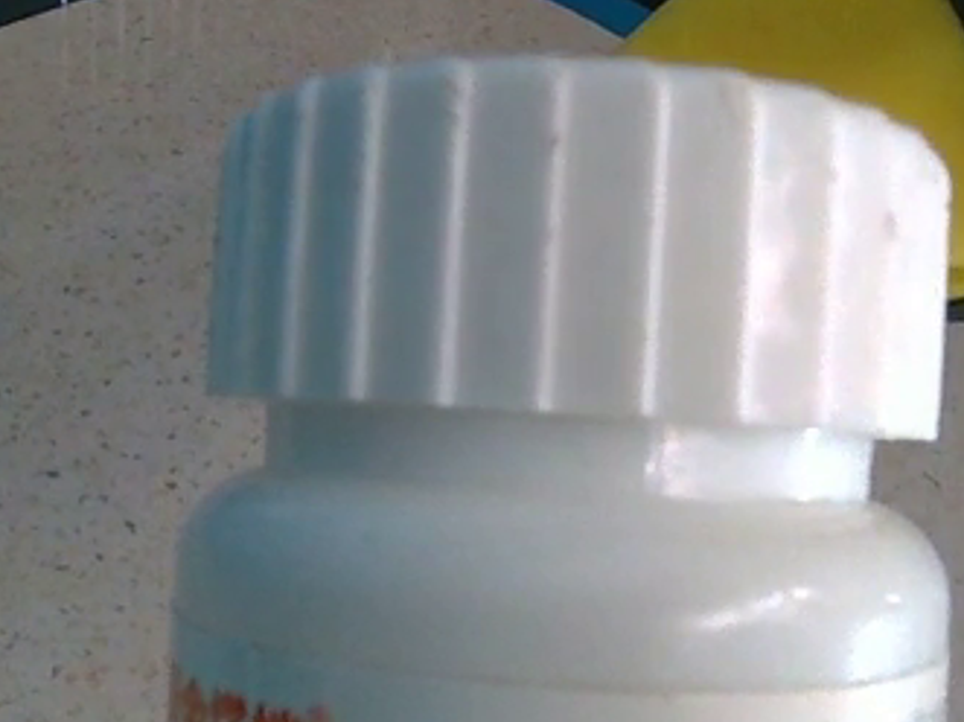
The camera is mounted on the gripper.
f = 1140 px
Q1. Which way in the image, up or down, should the robot move the ribbed white cap @ x=534, y=237 to put it at the white bottle @ x=557, y=720?
A1. Down

Q2. If the gripper fingers can only open to 1.3 inches, is the ribbed white cap @ x=534, y=237 narrow enough to fit between them? (yes/no)
A2. Yes

